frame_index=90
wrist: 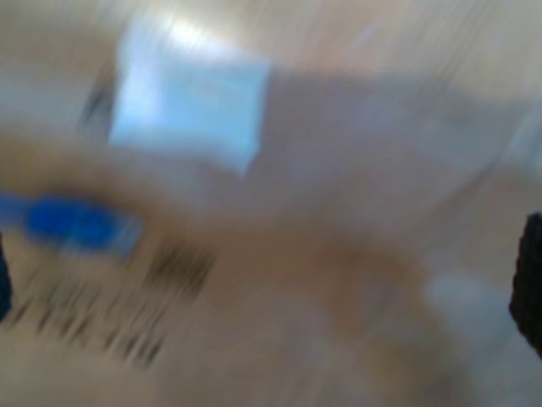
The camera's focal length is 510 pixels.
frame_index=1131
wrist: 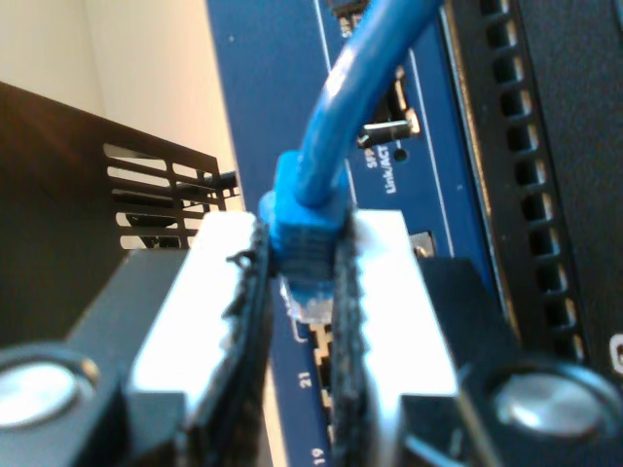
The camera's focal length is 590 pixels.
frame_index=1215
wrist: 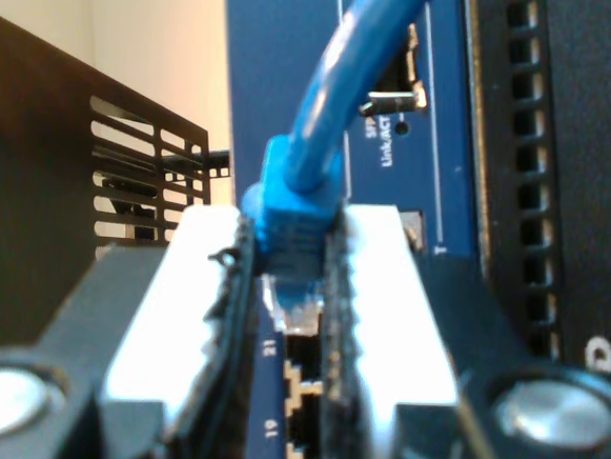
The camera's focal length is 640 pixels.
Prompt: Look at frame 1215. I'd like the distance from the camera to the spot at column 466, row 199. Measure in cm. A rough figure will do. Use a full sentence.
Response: The spot at column 466, row 199 has a depth from the camera of 11 centimeters.

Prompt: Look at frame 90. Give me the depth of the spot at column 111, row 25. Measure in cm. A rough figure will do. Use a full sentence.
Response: The camera is separated from the spot at column 111, row 25 by 27 centimeters.

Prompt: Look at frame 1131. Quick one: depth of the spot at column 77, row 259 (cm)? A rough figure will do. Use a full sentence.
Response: Measured from the camera, the spot at column 77, row 259 is 32 centimeters away.

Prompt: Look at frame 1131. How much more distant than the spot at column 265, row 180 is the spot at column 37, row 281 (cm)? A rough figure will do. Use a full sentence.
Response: With the spot at column 265, row 180 set to zero depth, the spot at column 37, row 281 sits at 17 centimeters.

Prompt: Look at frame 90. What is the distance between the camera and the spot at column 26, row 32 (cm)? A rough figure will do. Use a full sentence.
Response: Looking through the camera, the spot at column 26, row 32 is about 27 centimeters away.

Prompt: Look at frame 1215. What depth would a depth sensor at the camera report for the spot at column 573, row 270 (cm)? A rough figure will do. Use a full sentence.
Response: Measured from the camera, the spot at column 573, row 270 is 10 centimeters away.

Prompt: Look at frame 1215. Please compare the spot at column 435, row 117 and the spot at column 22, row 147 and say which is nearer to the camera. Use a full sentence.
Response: Of the spot at column 435, row 117 and the spot at column 22, row 147, the shallower in depth is the spot at column 435, row 117.

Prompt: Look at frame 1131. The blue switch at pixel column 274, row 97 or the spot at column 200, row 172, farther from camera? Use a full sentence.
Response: Given the blue switch at pixel column 274, row 97 and the spot at column 200, row 172, the farther one from the lens is the spot at column 200, row 172.

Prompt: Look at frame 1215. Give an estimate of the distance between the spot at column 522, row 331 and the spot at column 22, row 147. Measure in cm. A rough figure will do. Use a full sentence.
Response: The 3D distance between the spot at column 522, row 331 and the spot at column 22, row 147 comes to 27 centimeters.

